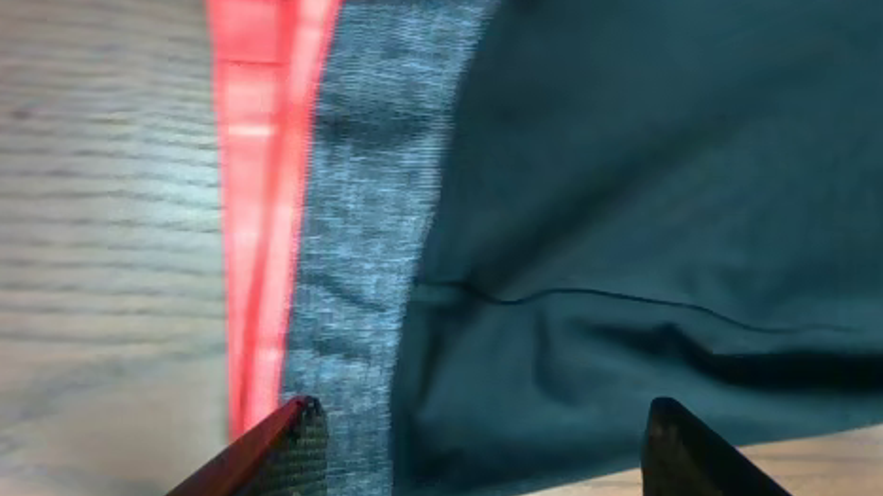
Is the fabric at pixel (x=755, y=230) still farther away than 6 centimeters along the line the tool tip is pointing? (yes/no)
yes
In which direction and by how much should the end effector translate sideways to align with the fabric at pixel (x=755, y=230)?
Approximately 10.4 centimeters right.
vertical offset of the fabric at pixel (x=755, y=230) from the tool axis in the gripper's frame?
Shift 3.3 centimeters down.
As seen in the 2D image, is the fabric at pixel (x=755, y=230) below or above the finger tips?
The fabric at pixel (x=755, y=230) appears above the finger tips in the 2D image.
